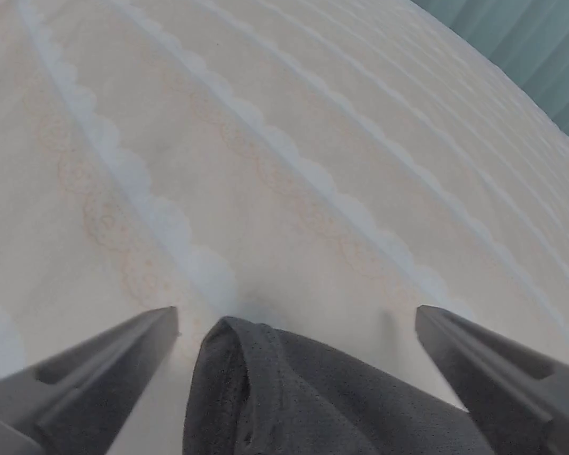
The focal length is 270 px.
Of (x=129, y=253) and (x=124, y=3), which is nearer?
(x=129, y=253)

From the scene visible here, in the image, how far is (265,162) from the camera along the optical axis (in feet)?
0.460

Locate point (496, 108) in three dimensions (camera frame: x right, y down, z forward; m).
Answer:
(0.365, -0.189, 0.367)

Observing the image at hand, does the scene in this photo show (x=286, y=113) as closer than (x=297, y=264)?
No

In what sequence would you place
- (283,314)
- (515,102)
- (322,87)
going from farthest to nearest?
(515,102) → (322,87) → (283,314)

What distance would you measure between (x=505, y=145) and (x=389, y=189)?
0.271m

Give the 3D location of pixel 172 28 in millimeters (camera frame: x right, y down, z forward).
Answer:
(-88, -149, 169)

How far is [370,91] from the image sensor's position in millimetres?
218

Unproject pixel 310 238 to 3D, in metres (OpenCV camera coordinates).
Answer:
(0.012, 0.005, 0.129)

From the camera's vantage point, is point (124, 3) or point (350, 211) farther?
point (124, 3)

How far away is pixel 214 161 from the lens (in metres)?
0.130

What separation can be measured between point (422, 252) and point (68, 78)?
0.749 ft

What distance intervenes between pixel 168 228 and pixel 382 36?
15.45 inches

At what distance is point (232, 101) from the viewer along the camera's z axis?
0.501 feet

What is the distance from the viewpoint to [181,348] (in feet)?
0.300

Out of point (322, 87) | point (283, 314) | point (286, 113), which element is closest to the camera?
point (283, 314)

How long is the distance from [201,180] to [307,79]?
127 millimetres

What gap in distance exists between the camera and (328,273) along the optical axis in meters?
0.124

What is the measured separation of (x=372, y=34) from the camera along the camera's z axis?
0.308 metres

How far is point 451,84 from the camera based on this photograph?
0.325 meters

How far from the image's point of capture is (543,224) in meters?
0.232

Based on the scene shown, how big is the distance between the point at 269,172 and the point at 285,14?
0.229m

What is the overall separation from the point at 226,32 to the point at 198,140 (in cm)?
13.0
